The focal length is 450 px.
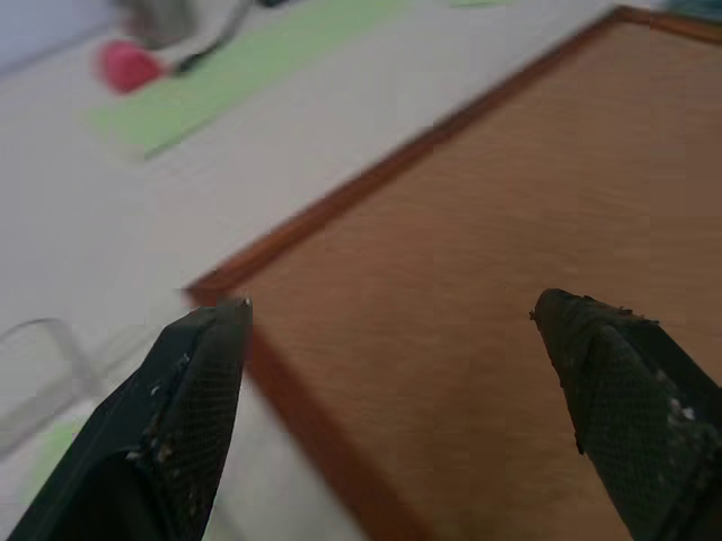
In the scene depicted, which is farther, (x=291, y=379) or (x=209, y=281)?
(x=209, y=281)

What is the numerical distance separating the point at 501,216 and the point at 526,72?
0.480ft

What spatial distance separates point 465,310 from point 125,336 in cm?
17.5

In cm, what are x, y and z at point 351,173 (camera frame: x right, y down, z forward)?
(-0.6, -6.8, 29.2)

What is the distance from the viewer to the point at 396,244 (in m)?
0.239

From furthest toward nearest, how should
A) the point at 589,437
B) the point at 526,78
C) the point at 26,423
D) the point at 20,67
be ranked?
the point at 20,67 > the point at 526,78 > the point at 26,423 > the point at 589,437

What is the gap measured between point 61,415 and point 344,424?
13.6cm

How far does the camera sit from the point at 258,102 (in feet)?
1.197

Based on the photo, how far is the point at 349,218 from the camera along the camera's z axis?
0.833 feet

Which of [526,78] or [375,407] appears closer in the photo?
[375,407]

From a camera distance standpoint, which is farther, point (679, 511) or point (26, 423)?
point (26, 423)

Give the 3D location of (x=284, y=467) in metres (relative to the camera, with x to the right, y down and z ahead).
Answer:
(-0.031, 0.078, 0.181)

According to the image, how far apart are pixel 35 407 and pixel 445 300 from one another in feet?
0.668

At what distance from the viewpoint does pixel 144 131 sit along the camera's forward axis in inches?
14.15

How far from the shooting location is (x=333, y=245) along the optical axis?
0.244 meters

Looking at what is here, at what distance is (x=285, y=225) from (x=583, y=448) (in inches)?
7.74

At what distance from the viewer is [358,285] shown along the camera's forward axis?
225 mm

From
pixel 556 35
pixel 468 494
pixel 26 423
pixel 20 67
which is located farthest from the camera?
pixel 20 67

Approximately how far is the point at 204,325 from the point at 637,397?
0.071 meters

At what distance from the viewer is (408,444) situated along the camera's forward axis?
0.578 ft

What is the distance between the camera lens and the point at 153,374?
0.067m

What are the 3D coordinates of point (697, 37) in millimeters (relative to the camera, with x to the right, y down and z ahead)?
(249, -177, 323)

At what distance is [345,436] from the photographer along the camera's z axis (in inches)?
7.12
